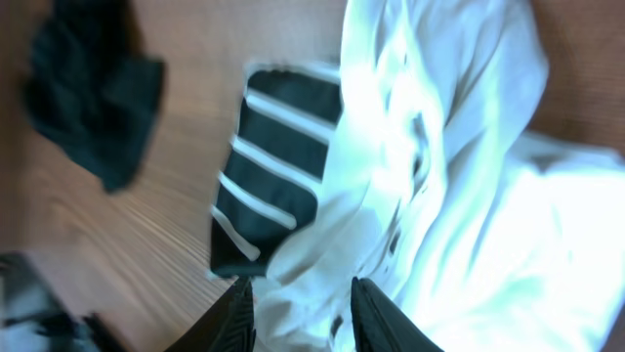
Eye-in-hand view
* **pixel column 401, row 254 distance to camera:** 14.6 centimetres
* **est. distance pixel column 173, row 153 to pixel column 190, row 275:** 13.4 centimetres
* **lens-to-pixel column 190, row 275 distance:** 34.0 centimetres
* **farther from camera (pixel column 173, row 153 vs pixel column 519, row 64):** pixel column 173, row 153
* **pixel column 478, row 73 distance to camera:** 13.0 centimetres
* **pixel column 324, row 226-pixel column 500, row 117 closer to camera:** pixel column 500, row 117
